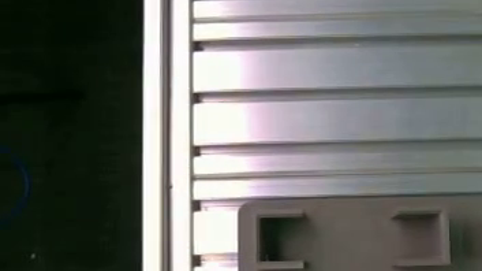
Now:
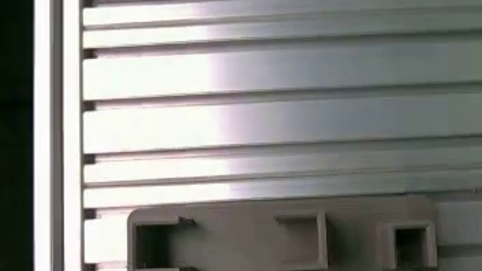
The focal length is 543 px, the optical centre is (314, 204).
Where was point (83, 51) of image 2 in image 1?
[193, 43]
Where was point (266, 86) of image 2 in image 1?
[379, 83]
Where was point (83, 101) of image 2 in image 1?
[193, 94]
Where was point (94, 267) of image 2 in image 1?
[200, 259]
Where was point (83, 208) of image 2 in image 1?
[193, 200]
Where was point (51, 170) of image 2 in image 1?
[161, 160]
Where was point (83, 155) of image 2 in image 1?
[193, 147]
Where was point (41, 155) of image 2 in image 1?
[151, 145]
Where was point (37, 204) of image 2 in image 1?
[147, 194]
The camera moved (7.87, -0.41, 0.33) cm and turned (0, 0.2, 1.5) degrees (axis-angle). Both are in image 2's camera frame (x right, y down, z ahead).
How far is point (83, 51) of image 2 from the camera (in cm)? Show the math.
Match in image 1: (193, 43)
Lens distortion: small
Without the rotation = (193, 43) rotated by (0, -0.2, -1.5) degrees = (187, 46)
Parallax in x = 187 - 83 = 104 px
Pixels from centre = 187 - 314 = -127 px
Depth = (focal length × move right - pixels from centre × move ahead) / parallax = (543 × 7.87 - (-127) × 0.33) / 104 = (4273.41 - (-41.91)) / 104 = 4315.32 / 104 = 41.5 cm
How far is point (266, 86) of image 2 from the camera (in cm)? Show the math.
Match in image 1: (379, 83)
Lens distortion: small
Without the rotation = (379, 83) rotated by (0, -0.2, -1.5) degrees = (374, 81)
Parallax in x = 374 - 266 = 108 px
Pixels from centre = 374 - 314 = 60 px
Depth = (focal length × move right - pixels from centre × move ahead) / parallax = (543 × 7.87 - 60 × 0.33) / 108 = (4273.41 - 19.8) / 108 = 4253.61 / 108 = 39.4 cm
